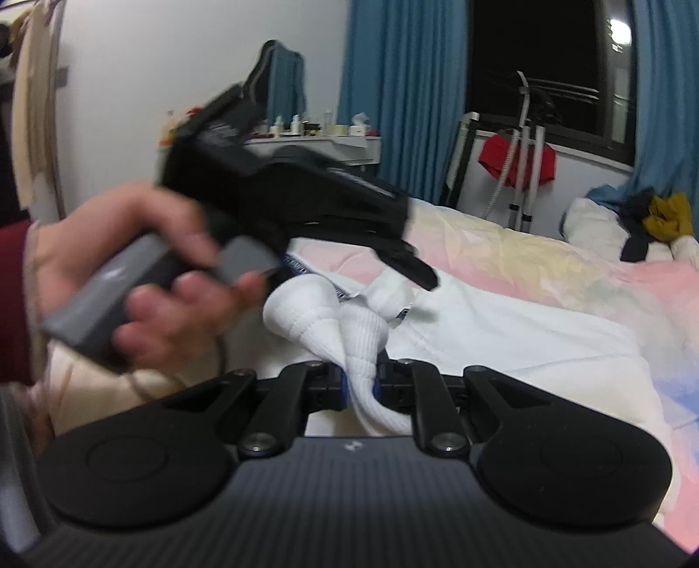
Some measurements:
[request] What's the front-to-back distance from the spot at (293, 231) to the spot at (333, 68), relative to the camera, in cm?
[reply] 171.7 centimeters
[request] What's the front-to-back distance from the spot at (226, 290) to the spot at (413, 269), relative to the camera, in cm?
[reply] 4.9 centimeters
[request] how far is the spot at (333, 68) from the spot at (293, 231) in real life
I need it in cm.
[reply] 220.2 centimeters
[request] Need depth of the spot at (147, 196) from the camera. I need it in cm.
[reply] 13.8 centimeters
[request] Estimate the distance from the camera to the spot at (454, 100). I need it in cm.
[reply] 156.7 centimeters
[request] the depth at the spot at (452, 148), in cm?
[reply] 166.8 centimeters
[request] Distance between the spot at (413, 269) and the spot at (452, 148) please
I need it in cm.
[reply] 168.5 centimeters
